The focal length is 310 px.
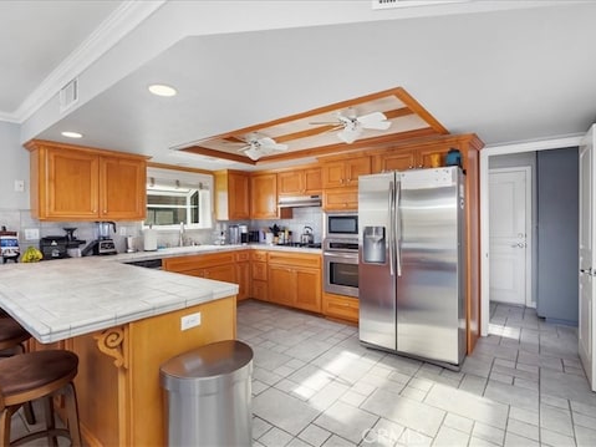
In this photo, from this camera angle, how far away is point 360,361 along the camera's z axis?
10.0 ft

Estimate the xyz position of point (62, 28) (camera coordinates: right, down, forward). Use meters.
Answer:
(-1.36, -1.13, 1.83)

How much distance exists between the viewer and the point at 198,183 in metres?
5.33

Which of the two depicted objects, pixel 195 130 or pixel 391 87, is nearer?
pixel 391 87

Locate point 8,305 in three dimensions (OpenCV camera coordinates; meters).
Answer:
(-1.49, 0.42, 1.62)

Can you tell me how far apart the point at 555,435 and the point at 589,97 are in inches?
88.6

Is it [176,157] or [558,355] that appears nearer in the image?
[558,355]

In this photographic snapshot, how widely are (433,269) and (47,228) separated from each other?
13.7 ft

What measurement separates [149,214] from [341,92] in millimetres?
3767

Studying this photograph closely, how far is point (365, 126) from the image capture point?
2.64 metres

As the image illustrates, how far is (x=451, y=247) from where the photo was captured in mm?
2851

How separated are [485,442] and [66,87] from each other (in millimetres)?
3743

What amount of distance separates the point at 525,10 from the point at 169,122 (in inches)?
97.2

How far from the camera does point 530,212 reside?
4.55m

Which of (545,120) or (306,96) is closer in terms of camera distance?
(306,96)

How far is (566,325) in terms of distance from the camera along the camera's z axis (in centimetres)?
394

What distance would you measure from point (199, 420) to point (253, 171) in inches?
177

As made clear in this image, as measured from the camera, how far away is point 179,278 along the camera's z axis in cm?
224

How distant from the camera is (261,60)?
1.61 m

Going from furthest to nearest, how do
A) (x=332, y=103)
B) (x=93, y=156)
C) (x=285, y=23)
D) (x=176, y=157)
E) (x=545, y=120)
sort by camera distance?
1. (x=176, y=157)
2. (x=93, y=156)
3. (x=545, y=120)
4. (x=332, y=103)
5. (x=285, y=23)

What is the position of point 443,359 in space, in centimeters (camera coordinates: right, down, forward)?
(133, 123, 286)

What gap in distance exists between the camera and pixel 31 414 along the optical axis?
2.05m

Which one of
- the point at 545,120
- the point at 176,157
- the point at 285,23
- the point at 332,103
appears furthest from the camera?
the point at 176,157
